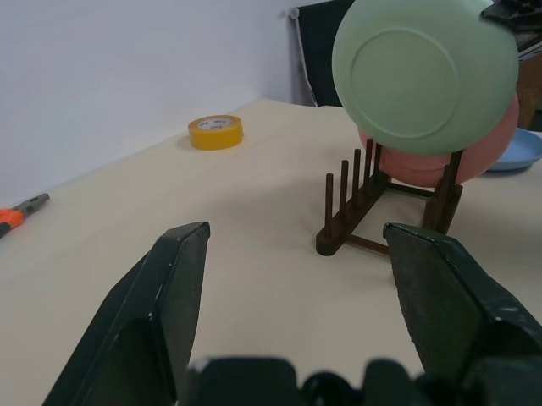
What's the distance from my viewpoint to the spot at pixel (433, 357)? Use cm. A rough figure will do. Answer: 7 cm
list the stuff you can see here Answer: A green plate, a pink plate, a blue dish, a brown rack, a yellow tape roll, an orange and dark tool, and black gripper fingers.
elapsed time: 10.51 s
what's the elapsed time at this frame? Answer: 10.51 s
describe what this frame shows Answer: A gripper's dark fingers face a pale table where a green plate is held at a brown dish rack, with a pink plate behind it and a roll of tape near the wall.
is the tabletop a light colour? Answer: Yes, it's cream/off-white.
